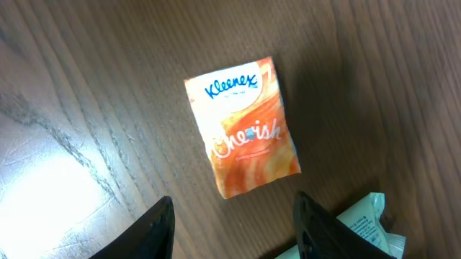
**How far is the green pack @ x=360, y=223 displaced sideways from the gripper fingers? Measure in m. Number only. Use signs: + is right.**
0.091

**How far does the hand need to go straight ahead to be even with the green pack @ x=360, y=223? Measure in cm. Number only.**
4.8

